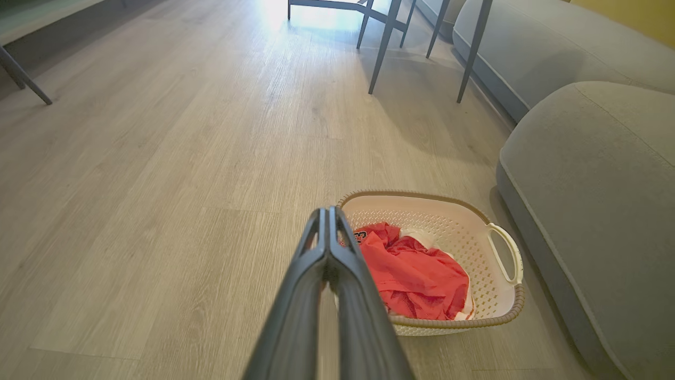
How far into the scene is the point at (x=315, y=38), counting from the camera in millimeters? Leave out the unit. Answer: 1385
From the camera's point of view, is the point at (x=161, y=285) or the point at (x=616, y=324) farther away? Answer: point at (x=161, y=285)
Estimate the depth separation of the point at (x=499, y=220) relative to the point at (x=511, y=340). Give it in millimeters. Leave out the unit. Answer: 192
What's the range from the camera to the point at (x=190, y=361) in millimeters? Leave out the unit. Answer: 410
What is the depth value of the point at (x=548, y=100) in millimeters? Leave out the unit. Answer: 567
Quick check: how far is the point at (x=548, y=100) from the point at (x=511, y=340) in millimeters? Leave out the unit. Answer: 512
